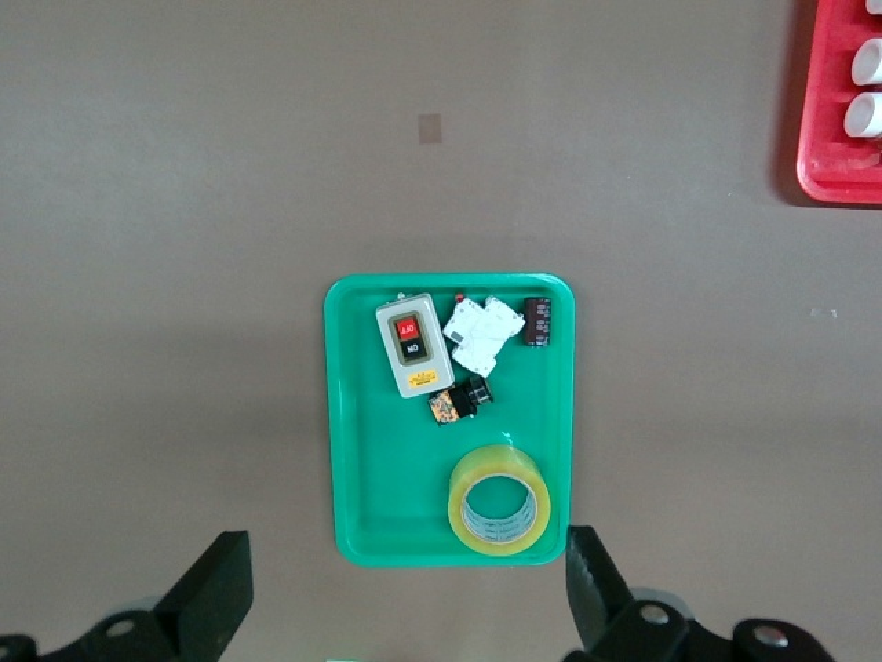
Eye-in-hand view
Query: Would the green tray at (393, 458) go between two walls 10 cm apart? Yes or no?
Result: no
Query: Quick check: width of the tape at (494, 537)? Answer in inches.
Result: 4.2 in
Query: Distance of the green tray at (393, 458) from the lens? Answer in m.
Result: 0.618 m
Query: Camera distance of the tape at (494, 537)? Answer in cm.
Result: 58.5 cm
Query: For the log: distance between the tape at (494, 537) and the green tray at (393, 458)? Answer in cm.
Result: 14.2 cm
